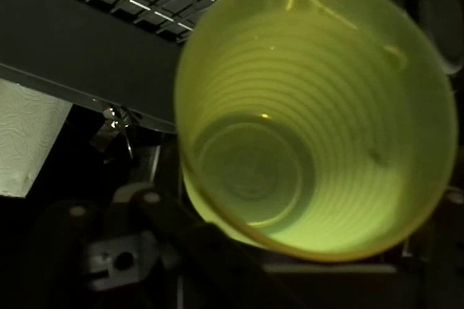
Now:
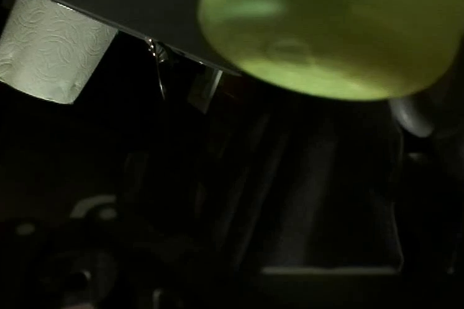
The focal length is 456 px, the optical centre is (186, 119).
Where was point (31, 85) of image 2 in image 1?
out of view
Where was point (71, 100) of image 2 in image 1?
[24, 193]
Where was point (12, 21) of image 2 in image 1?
out of view
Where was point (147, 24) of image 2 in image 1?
[110, 92]
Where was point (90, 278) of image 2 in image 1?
on the gripper
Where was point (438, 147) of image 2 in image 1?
hidden
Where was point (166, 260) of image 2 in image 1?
on the gripper
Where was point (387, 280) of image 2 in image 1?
on the gripper
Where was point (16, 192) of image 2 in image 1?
out of view
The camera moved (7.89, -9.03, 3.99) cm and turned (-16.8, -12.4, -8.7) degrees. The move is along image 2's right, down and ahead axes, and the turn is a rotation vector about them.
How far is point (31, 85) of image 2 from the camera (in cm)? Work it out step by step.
Same point in image 1: out of view, so can't triangulate
Depth by eye ≈ 60.3 cm
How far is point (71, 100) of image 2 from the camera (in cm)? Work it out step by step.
Same point in image 1: (24, 193)
Lens distortion: small
With the camera's turn undone = (24, 193) rotated by (16.8, 12.4, 8.7) degrees = (130, 41)
Parallax in x = 130 - 71 = 59 px
Pixels from centre = 130 - 186 = -56 px
Depth = (focal length · move right - pixels from centre · move ahead) / parallax = (456 · 7.89 - (-56) · 3.99) / 59 = (3597.84 - (-223.44)) / 59 = 3821.28 / 59 = 64.8 cm
